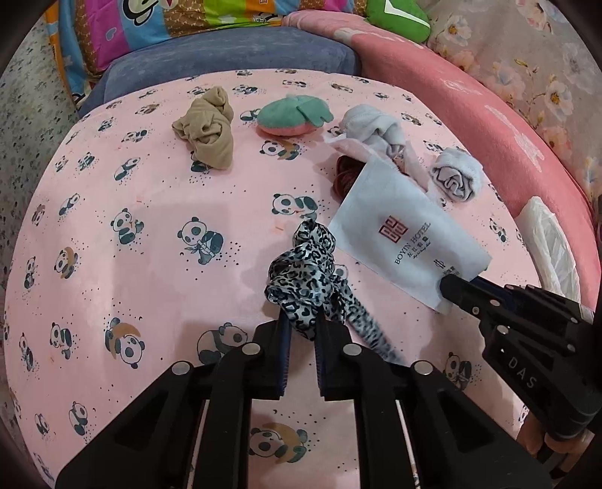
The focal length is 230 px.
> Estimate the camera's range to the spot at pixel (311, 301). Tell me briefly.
I'd say 10.8 cm.
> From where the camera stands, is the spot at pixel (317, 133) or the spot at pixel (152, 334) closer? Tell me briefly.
The closer one is the spot at pixel (152, 334).
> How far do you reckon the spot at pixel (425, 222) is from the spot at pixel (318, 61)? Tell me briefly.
It's about 61.8 cm.
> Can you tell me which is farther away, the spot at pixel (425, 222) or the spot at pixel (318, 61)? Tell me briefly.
That's the spot at pixel (318, 61).
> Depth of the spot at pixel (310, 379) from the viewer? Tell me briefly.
The camera is 12.1 cm from the spot at pixel (310, 379).
